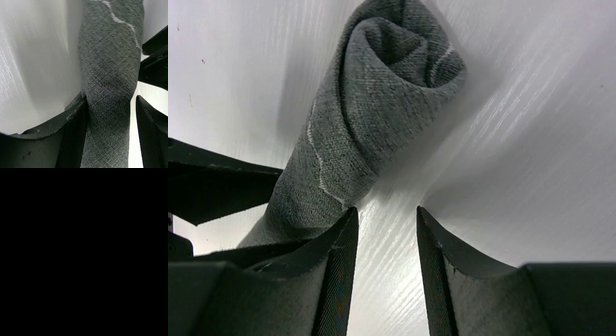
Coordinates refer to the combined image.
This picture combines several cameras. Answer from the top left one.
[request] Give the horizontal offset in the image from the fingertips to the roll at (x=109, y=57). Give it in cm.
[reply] The off-center distance of the roll at (x=109, y=57) from the gripper centerline is 0.2 cm right.
